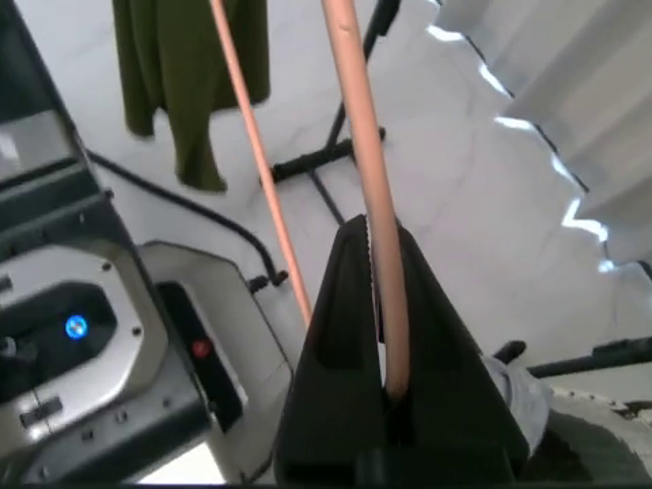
Operator: What's the camera's distance to the spot at pixel (485, 279)? I need it in meters.
Robot: 1.24
Operator: Of the spot at pixel (45, 436) and the spot at pixel (542, 280), which lies nearer to the camera?
Robot: spot at pixel (45, 436)
Operator: Looking at this photo, what's the depth of the spot at pixel (546, 99)? I need it in meters.
Robot: 1.36
